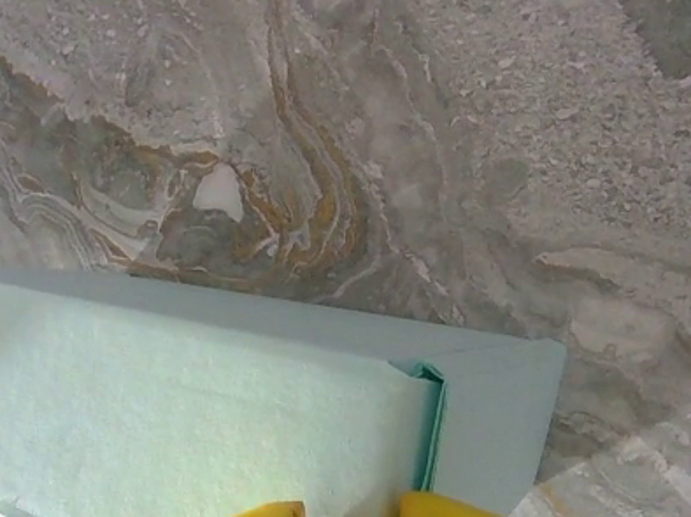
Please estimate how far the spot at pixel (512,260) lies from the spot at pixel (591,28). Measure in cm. 6.5 cm
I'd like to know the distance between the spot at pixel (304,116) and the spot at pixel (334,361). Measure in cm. 13.9 cm
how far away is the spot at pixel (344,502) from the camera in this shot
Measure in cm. 9.3 cm
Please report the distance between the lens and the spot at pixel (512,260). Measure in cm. 19.0 cm
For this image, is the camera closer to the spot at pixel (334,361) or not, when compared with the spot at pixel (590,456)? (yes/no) yes
